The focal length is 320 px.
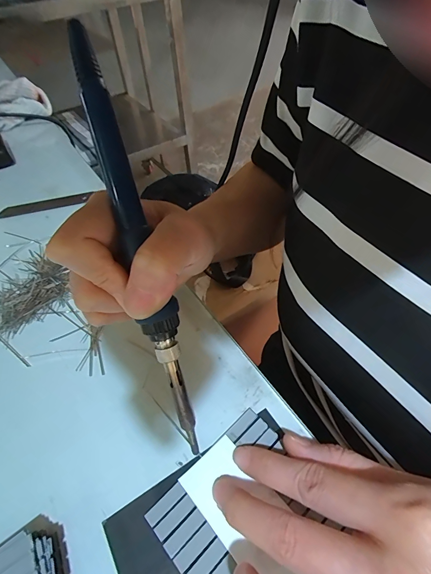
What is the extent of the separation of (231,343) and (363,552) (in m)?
0.13

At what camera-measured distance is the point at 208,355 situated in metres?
0.23

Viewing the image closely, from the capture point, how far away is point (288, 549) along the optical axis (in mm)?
123

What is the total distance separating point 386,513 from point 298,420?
7.4 cm

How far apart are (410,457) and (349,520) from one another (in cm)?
14.5

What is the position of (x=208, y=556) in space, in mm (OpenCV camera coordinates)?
(-3, 129, 154)

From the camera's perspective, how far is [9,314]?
0.25 meters

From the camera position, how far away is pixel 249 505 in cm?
14.2

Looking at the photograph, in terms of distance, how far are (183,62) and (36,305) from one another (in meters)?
1.10

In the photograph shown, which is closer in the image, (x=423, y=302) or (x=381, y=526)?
(x=381, y=526)

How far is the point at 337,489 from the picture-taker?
0.451 feet

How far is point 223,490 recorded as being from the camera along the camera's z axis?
0.16 m

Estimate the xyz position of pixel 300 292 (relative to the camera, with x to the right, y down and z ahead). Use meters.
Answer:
(0.059, 0.004, 0.224)

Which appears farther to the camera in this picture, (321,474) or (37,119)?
(37,119)

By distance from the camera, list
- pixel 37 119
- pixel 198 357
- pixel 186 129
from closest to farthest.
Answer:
1. pixel 198 357
2. pixel 37 119
3. pixel 186 129

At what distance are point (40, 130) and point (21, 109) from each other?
34 millimetres

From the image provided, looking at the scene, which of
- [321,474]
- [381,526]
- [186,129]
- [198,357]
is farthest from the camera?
[186,129]

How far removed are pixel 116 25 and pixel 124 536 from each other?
1.58 meters

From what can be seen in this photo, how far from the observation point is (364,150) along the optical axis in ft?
0.58

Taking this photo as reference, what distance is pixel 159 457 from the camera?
187mm

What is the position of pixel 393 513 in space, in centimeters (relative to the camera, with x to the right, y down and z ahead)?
(6.7, 8.6, 12.2)

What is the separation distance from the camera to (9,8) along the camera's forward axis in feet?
2.77

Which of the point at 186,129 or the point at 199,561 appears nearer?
the point at 199,561
